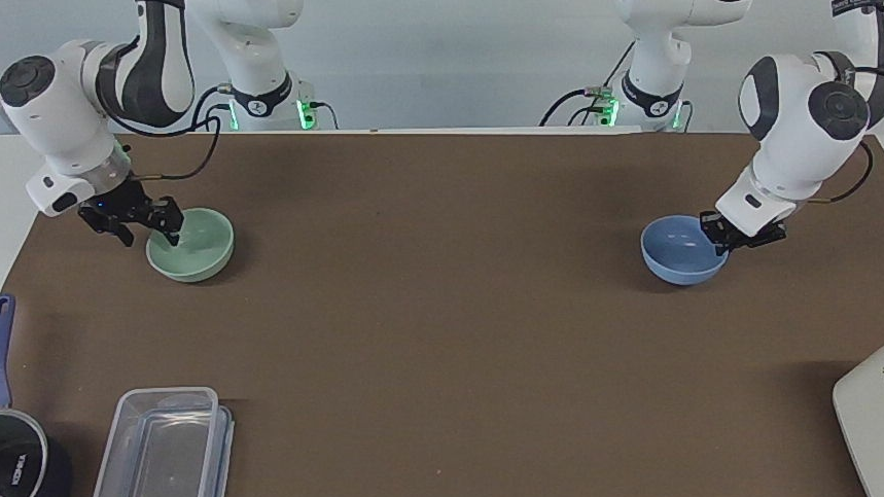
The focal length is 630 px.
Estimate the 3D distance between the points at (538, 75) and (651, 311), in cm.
111.0
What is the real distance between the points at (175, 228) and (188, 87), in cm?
24.9
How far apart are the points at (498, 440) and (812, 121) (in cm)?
56.5
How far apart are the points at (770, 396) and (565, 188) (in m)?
0.485
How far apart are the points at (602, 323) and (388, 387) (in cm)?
35.1
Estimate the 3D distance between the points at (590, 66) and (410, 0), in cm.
58.0
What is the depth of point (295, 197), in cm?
114.4
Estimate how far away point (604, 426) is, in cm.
90.6
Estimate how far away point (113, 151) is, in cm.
84.9
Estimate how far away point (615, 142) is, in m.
1.242
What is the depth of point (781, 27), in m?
1.821
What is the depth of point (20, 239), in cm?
107.6
